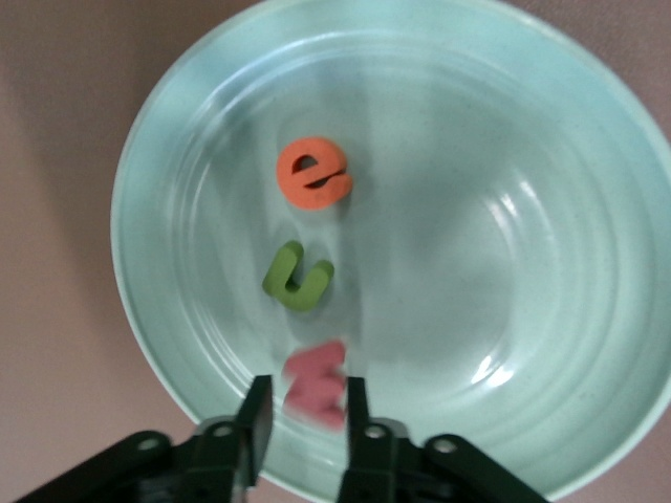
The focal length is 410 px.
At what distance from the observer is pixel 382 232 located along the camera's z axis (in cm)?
15.1

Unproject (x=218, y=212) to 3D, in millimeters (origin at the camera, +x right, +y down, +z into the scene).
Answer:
(-49, -17, 166)

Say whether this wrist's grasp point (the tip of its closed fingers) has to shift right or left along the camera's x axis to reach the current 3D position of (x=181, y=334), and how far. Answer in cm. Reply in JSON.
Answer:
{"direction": "left", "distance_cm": 5.9}

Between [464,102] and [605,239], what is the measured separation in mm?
62

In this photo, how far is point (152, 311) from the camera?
17.4cm

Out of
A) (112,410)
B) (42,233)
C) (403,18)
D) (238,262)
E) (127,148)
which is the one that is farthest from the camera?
(112,410)

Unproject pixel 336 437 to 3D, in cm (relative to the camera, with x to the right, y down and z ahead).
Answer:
(-0.1, 8.5, 18.6)

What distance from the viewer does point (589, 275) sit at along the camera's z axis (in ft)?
0.44

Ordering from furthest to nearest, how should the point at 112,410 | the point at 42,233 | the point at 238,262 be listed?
the point at 112,410
the point at 42,233
the point at 238,262

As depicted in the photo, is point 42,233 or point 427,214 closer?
point 427,214

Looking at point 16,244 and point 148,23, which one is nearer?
point 148,23

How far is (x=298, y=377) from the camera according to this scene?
159mm

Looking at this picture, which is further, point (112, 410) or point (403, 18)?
point (112, 410)

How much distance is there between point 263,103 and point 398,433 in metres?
0.13

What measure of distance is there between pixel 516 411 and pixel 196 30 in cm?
18.9

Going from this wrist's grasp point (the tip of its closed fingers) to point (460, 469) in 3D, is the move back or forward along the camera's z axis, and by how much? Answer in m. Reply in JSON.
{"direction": "back", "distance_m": 0.064}

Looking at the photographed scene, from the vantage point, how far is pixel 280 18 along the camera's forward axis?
0.377 ft

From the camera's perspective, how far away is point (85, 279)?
0.21m

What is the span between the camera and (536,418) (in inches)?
6.08

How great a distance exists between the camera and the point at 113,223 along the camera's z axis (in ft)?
0.51

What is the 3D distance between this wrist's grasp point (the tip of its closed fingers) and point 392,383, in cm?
3.6

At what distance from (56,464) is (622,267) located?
13.89 inches

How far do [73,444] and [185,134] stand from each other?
0.24m

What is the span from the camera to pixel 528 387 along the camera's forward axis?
0.15 meters

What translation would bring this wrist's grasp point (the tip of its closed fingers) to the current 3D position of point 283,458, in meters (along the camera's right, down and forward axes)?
(-0.014, 0.035, 0.021)

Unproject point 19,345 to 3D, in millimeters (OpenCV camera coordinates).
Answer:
(-192, 55, 242)

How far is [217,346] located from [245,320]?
0.02m
